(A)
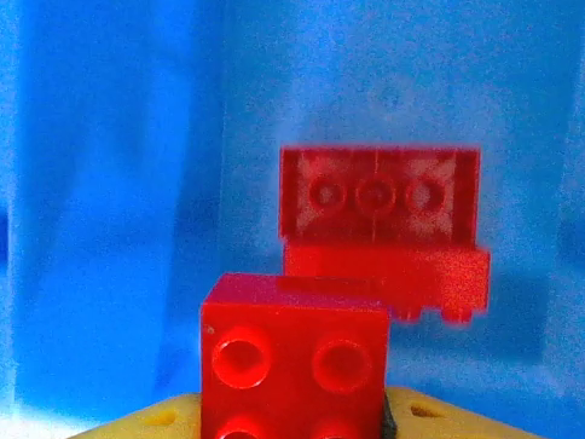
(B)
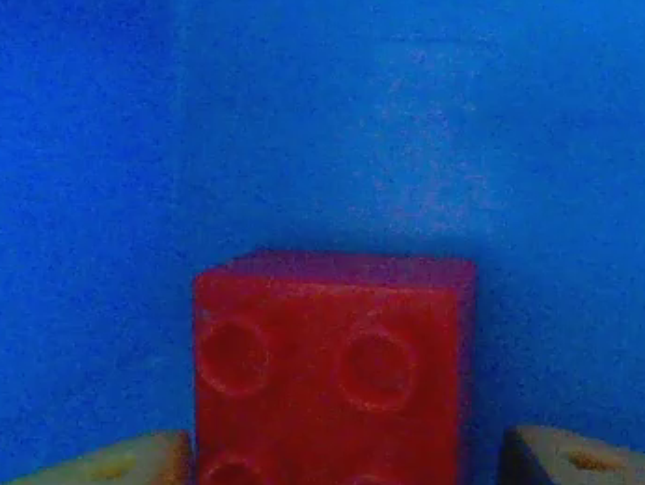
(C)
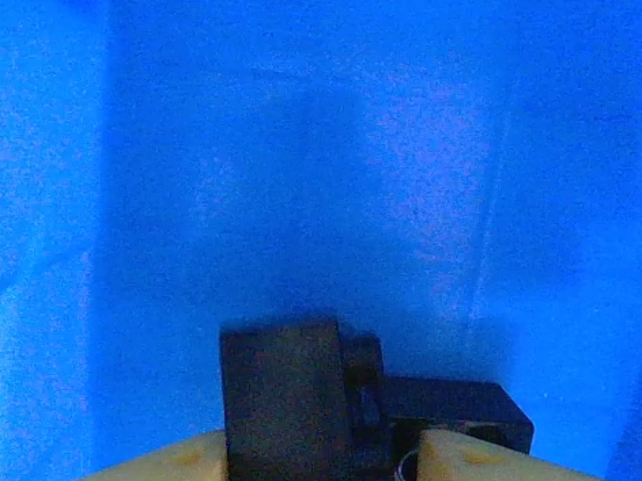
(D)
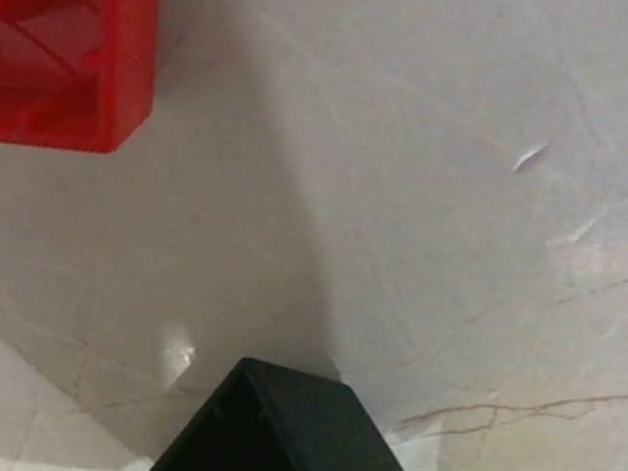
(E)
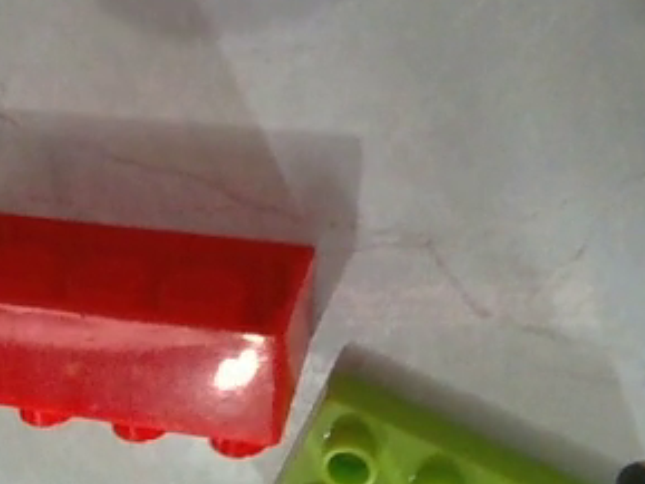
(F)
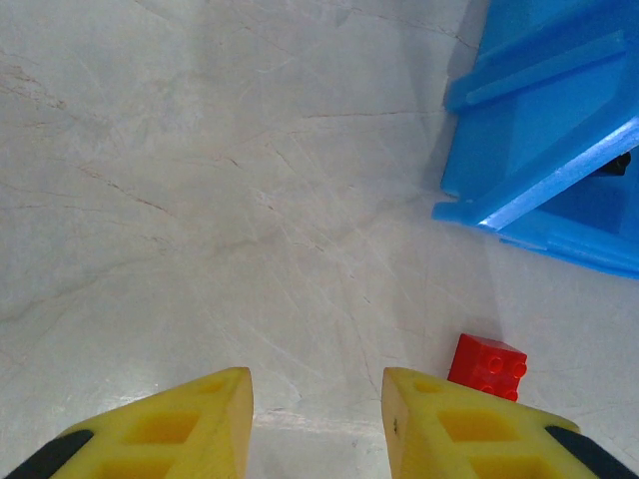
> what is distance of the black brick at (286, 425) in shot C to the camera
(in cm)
about 7.8 cm
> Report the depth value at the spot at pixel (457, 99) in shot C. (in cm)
about 11.2 cm
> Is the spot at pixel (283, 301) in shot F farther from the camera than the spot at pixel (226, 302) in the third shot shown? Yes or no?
yes
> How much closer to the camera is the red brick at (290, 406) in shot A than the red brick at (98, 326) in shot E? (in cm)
4.8 cm
